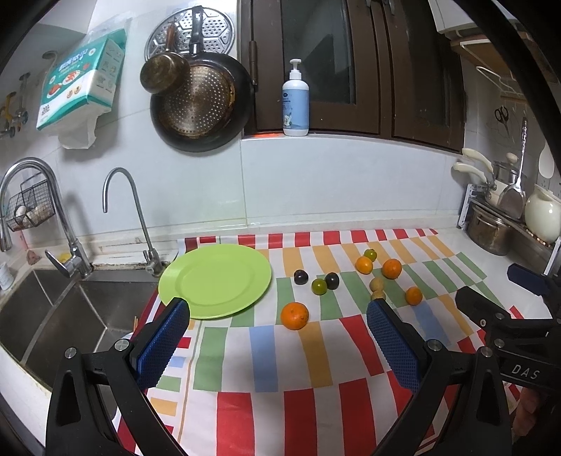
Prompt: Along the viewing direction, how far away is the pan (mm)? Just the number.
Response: 338

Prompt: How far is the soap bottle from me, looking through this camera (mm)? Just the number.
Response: 398

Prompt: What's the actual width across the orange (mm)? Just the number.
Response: 40

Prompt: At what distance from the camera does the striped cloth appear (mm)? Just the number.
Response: 262

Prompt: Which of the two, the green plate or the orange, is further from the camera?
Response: green plate

